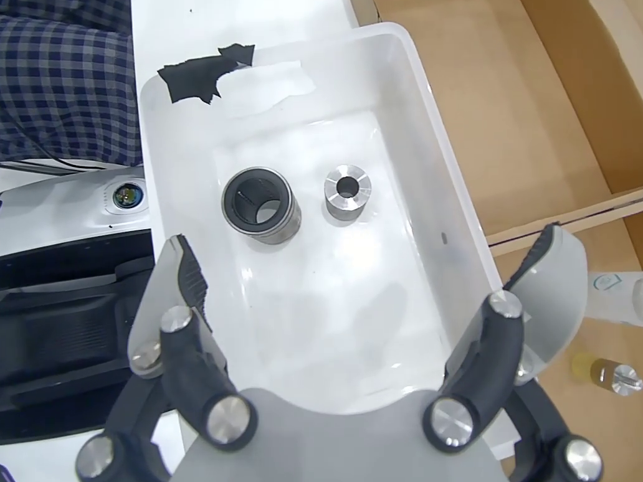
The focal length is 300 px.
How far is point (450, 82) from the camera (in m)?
0.312
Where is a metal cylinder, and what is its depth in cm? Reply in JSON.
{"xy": [260, 203], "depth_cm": 26.9}
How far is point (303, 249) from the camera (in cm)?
27.8
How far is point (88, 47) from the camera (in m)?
0.356
